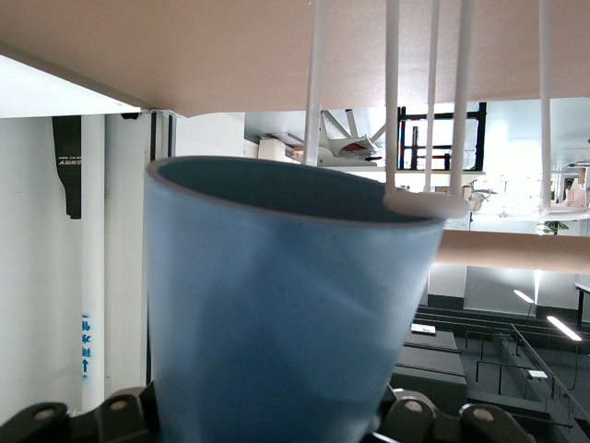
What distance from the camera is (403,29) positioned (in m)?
0.29

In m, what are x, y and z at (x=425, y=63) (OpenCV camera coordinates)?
(0.128, -0.163, 0.356)

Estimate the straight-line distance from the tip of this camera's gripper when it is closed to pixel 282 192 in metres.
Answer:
0.08

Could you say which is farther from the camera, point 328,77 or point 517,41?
point 328,77

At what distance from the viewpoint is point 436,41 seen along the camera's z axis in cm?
30.4

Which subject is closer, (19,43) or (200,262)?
(200,262)

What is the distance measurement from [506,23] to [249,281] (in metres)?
0.32

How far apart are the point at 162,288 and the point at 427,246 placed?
0.06 m

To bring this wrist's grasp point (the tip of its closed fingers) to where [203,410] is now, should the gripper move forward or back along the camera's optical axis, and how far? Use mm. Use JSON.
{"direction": "back", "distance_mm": 86}

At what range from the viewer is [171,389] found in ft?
0.27

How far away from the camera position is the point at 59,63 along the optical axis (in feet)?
1.30

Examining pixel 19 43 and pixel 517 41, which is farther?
pixel 19 43

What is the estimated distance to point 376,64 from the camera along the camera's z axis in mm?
364

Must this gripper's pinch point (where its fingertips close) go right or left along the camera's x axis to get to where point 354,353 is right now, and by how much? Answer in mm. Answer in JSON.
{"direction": "right", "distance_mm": 22}

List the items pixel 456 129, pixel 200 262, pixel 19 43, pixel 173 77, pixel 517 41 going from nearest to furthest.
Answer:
pixel 200 262 < pixel 456 129 < pixel 517 41 < pixel 19 43 < pixel 173 77

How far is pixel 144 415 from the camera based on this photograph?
0.329 ft

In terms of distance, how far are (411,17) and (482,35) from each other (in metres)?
0.07

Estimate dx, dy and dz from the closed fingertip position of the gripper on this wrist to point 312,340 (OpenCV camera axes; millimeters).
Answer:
(13, -40, -94)

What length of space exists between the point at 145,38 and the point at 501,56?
334mm

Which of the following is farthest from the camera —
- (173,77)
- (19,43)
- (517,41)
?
(173,77)

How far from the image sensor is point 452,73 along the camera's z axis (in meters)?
0.38

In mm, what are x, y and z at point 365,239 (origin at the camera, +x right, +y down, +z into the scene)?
(12, 2, 63)

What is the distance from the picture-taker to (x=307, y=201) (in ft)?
0.41

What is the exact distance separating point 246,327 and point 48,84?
571 millimetres

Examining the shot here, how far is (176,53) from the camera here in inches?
14.08

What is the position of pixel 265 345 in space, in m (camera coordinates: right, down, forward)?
(-0.006, 0.023, 0.070)

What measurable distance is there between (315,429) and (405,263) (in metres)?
0.04
